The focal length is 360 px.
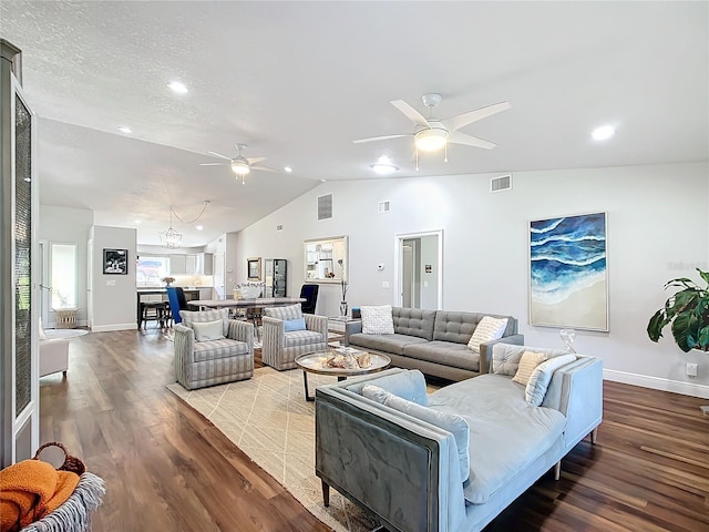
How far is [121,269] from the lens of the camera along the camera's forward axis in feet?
28.5

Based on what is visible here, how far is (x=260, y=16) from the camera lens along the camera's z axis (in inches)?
85.8

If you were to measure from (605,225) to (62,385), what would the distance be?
7.18 m

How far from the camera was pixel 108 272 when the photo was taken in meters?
8.52

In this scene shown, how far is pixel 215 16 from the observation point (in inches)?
87.4

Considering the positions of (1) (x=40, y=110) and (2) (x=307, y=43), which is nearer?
(2) (x=307, y=43)

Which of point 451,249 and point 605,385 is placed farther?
point 451,249

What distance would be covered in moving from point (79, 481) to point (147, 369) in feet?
13.9

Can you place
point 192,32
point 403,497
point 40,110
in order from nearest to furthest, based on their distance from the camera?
point 403,497, point 192,32, point 40,110

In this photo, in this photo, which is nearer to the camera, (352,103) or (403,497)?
(403,497)

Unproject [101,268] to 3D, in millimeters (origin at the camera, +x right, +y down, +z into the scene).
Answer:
(-5908, 65, 8414)

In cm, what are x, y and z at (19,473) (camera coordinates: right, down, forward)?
(-120, 75, 129)

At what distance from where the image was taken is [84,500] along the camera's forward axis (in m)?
1.38

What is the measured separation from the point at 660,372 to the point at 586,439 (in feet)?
6.71

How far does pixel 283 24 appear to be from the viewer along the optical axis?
2252 millimetres

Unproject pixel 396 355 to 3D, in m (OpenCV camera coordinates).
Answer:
(0.56, 1.19, 4.82)

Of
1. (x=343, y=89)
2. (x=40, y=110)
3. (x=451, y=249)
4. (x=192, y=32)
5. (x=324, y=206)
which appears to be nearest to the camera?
(x=192, y=32)

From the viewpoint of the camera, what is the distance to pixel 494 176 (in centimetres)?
573

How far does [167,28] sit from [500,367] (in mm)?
3788

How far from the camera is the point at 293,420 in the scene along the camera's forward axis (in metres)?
3.44

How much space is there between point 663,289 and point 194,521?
5229mm

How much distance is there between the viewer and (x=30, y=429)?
1.92m

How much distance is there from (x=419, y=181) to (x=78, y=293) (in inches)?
340
